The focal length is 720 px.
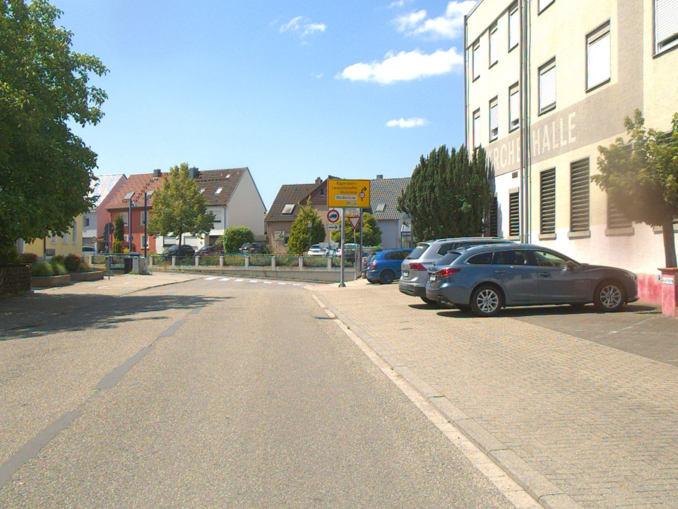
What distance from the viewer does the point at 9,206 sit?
19.0 meters

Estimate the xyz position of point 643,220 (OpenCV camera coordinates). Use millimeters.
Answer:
(6372, -678, 15276)

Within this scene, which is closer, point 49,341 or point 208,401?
point 208,401

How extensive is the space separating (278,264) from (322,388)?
54842 mm

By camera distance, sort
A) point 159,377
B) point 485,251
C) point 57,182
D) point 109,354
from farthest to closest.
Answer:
point 57,182 → point 485,251 → point 109,354 → point 159,377

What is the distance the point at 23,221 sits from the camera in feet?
62.9

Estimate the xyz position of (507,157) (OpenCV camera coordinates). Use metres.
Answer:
(6.45, -3.56, 27.79)

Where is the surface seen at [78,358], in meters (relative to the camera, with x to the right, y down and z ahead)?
(-3.71, 1.42, 10.16)

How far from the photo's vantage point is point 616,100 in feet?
63.3

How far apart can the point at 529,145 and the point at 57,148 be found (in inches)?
616

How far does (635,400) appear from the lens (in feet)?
23.5

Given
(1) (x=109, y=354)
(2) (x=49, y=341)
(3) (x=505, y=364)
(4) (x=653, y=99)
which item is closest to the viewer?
(3) (x=505, y=364)

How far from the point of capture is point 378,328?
14.0 meters

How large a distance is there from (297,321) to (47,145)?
985 cm

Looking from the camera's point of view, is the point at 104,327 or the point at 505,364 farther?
the point at 104,327

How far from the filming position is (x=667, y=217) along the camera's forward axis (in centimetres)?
1485

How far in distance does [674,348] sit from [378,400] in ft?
17.5

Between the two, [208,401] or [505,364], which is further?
[505,364]

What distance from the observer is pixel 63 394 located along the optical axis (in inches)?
299

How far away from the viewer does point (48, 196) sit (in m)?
20.8

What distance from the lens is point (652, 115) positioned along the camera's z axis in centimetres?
1756

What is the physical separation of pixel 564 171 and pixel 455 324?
34.0 ft

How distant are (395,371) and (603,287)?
8.40m
